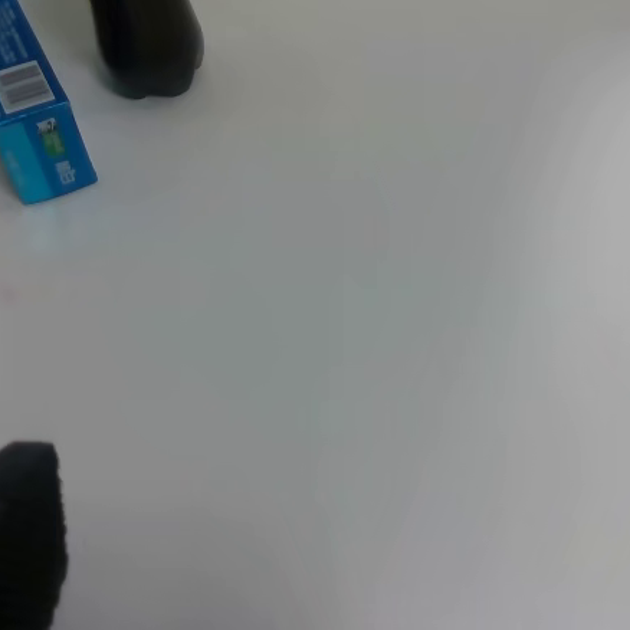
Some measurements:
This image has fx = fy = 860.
Input: Point to the blue-green box, then give the depth in inches.
Output: (5, 75), 17.6 inches
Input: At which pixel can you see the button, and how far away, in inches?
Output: no button in view
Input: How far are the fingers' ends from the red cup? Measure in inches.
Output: not in the image
